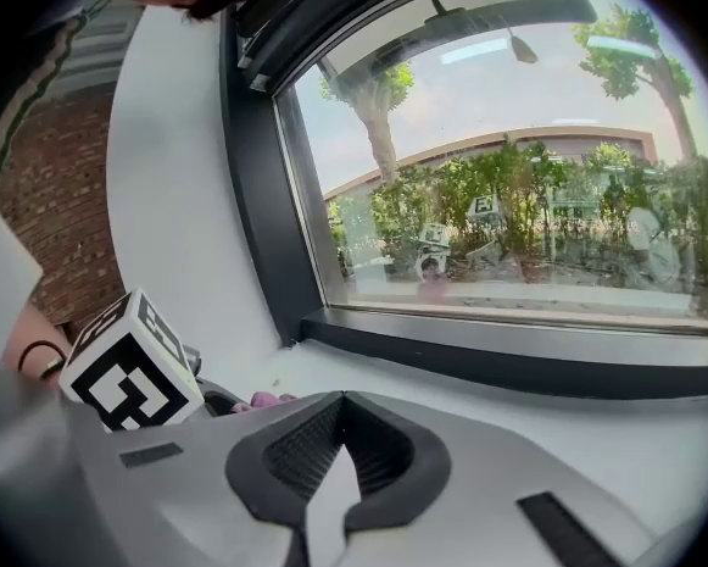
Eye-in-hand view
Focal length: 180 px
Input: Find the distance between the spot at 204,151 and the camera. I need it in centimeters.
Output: Somewhere near 27.1 cm.
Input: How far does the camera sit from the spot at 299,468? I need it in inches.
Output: I'd estimate 2.3 in.
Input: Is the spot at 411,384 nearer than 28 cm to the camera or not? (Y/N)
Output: Y
